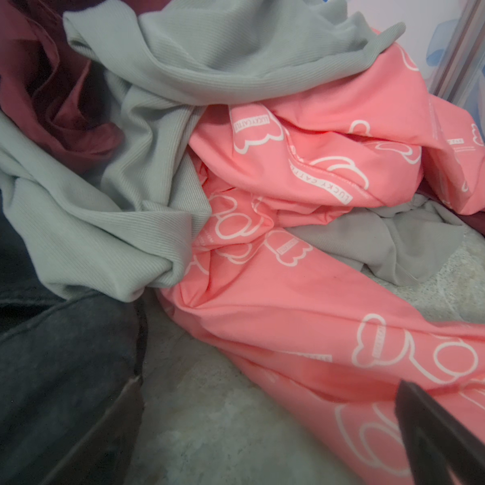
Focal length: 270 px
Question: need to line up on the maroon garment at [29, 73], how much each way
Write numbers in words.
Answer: Left eleven centimetres, up ten centimetres.

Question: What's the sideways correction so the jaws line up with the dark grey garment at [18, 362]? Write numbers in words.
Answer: Left eight centimetres.

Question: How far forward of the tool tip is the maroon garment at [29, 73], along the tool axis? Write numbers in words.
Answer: Nine centimetres.

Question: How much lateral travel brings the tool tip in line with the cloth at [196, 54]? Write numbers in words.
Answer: Left three centimetres.

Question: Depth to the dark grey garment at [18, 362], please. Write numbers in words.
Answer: Nine centimetres.

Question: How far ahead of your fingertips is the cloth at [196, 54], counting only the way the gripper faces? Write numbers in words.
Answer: Eight centimetres.

